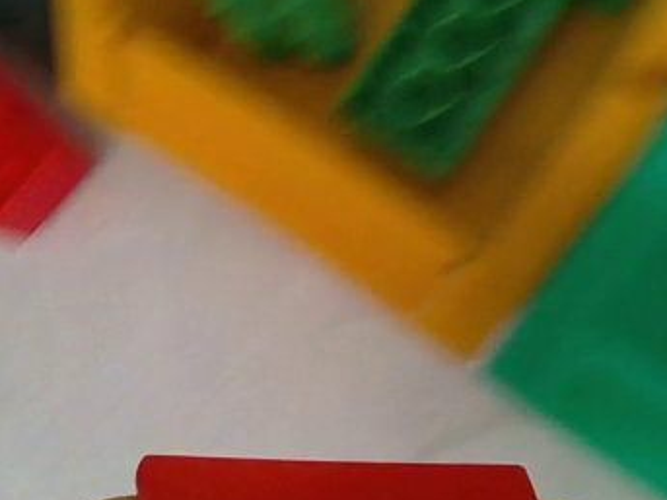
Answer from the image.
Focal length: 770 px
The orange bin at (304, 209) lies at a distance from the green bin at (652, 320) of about 9.1 centimetres.
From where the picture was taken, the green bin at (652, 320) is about 18.8 centimetres away.
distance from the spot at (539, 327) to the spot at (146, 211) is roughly 12.1 centimetres
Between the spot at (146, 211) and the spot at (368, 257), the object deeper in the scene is the spot at (146, 211).
